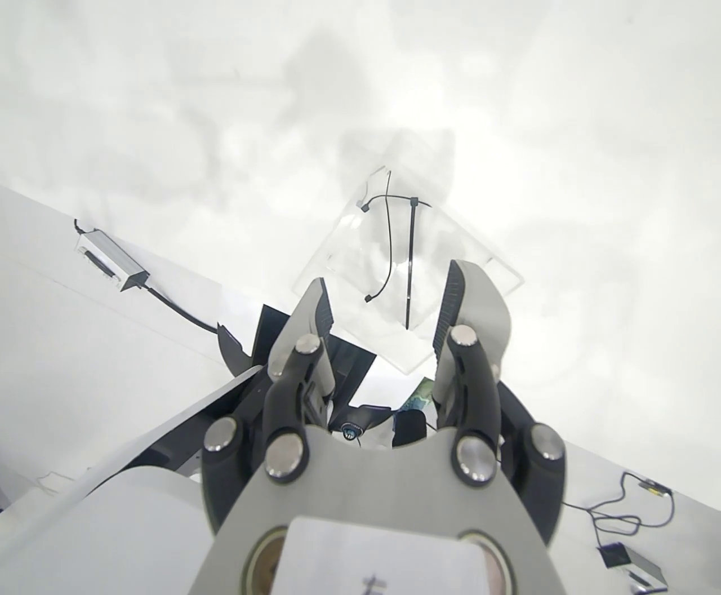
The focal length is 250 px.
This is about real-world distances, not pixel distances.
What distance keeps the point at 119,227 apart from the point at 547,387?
376 millimetres

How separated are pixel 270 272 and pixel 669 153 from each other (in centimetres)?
25.3

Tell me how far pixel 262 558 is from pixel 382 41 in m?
0.195

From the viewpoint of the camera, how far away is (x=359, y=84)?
0.139 meters

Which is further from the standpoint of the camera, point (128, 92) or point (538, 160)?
point (128, 92)

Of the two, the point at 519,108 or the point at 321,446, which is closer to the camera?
the point at 321,446

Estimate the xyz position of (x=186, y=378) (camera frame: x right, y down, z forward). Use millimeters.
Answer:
(-1107, 571, 1420)

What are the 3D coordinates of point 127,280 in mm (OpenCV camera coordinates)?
(-1097, 10, 1082)

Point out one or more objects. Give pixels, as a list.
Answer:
- thinner tie (389,248)
- clear tray (467,242)
- zip ties (410,264)

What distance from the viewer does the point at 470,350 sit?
3.10 inches

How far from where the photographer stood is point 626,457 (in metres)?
0.208

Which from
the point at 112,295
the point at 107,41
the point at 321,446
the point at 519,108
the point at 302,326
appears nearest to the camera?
the point at 321,446

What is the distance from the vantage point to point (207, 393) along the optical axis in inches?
56.45

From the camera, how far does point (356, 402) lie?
2.289 feet

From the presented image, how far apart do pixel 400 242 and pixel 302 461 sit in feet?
0.447

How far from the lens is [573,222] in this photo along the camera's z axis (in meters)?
0.147

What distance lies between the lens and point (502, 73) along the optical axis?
0.412ft

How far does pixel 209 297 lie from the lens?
1133 mm
